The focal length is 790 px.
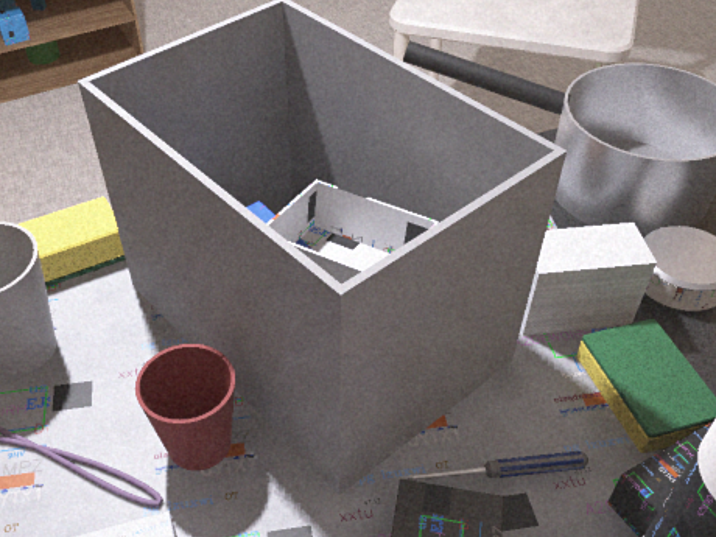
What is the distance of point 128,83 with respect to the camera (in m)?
0.621

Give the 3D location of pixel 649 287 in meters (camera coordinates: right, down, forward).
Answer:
(0.265, 0.018, 0.740)

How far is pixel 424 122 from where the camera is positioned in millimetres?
624

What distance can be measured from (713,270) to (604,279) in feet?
0.400

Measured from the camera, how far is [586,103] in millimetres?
878

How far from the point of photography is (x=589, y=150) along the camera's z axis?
77.7 centimetres

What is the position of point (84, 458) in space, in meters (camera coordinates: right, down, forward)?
(-0.216, 0.150, 0.603)

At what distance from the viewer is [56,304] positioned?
729 millimetres

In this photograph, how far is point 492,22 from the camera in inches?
58.72

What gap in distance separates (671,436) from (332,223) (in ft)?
1.043

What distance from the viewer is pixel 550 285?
0.672m

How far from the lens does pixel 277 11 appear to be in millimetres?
691
